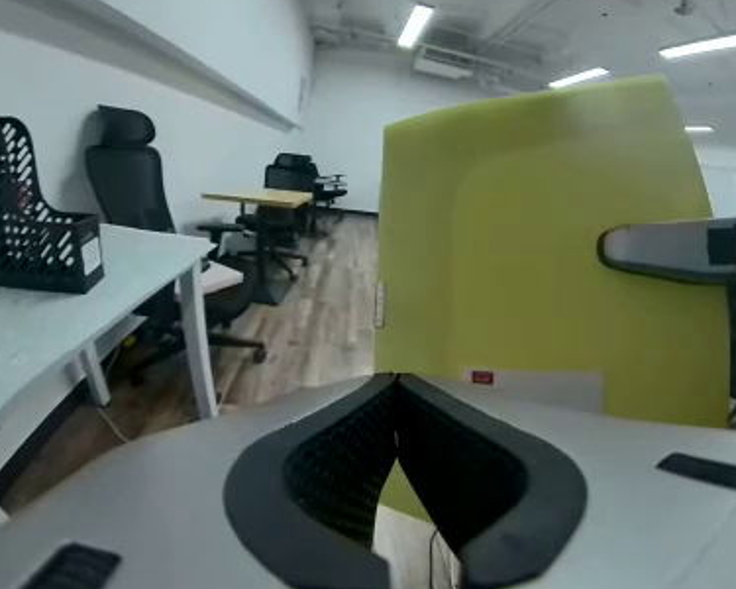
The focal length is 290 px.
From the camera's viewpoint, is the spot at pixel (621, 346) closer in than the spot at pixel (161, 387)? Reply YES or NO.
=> YES
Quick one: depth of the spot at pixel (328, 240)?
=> 3.57 meters
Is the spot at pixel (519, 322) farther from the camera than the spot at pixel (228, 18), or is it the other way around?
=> the spot at pixel (228, 18)
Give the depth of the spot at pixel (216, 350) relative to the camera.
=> 1.52 meters
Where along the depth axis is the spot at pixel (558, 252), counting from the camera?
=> 0.16 meters
